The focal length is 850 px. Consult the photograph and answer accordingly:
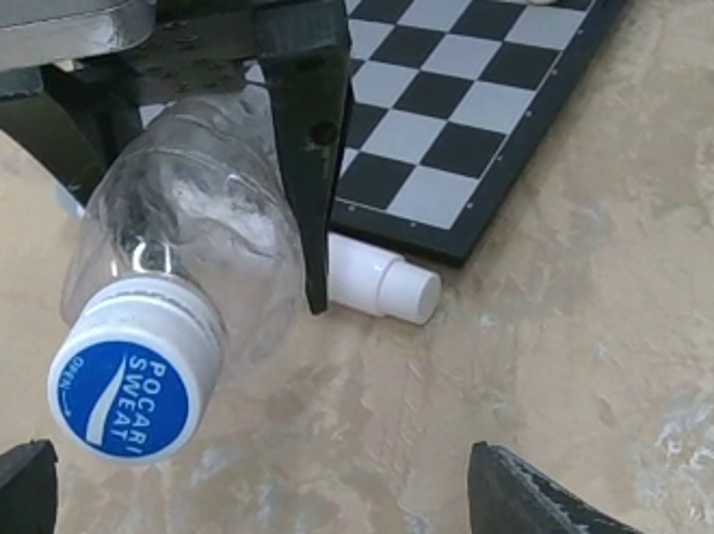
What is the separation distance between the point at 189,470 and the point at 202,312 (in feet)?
0.760

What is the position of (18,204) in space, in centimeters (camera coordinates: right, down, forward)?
(-21.7, -4.0, 53.2)

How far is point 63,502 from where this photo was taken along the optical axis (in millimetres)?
381

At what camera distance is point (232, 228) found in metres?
0.197

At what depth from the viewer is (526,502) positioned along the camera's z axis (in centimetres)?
11.5

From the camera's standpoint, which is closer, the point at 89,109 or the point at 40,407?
the point at 89,109

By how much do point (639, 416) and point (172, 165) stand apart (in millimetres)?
239

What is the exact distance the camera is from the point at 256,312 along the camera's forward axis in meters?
0.195

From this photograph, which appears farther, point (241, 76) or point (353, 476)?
point (353, 476)

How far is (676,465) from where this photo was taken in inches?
13.33

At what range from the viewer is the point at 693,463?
338mm

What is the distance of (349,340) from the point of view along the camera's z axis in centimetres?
41.0

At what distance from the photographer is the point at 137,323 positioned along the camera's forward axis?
15.3cm

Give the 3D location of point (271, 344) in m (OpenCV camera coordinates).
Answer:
(-0.021, 0.019, 0.206)

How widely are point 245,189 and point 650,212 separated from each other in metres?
0.277

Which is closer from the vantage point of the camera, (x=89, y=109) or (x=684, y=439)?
(x=89, y=109)

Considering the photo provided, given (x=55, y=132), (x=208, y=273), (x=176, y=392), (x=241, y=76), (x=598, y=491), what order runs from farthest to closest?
(x=598, y=491), (x=241, y=76), (x=55, y=132), (x=208, y=273), (x=176, y=392)

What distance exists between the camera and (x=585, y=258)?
0.416m

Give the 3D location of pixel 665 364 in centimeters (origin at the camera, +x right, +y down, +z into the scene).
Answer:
(13.3, 4.3, 36.9)

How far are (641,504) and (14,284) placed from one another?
35.9 centimetres

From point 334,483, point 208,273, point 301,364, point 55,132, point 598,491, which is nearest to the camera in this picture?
point 208,273

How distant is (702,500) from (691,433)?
0.030m

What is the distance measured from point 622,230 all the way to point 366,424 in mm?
160
